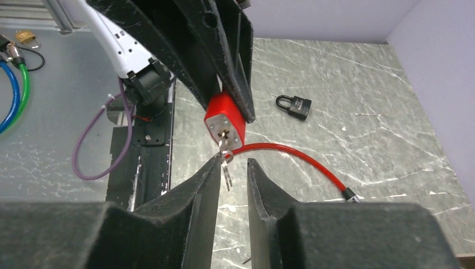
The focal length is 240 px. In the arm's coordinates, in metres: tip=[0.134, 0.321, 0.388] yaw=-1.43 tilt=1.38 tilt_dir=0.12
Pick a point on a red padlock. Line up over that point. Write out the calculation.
Red padlock: at (224, 120)
Where the gripper would land: (216, 236)
Gap right in the image ≈ -0.006 m, after correcting for the viewing angle (in raw pixels, the point is right of the landing spot)
Gap up in the image ≈ 0.028 m
Image right, in the arm's axes = (cos(yaw), sin(yaw)) = (cos(-1.43), sin(-1.43)) = (0.140, -0.990)
Image up, in the arm's axes = (-sin(yaw), cos(yaw)) = (0.990, 0.140)
Move = gap right * image right + gap up * image up = -0.006 * (0.140, -0.990) + 0.028 * (0.990, 0.140) = (0.027, 0.010) m
Target = tip + move = (0.134, 0.321) + (0.027, 0.010) = (0.161, 0.331) m
Length of the move = sqrt(0.027^2 + 0.010^2) = 0.029 m
Lined up before moving (within 0.02 m)? 0.029 >= 0.02, so no
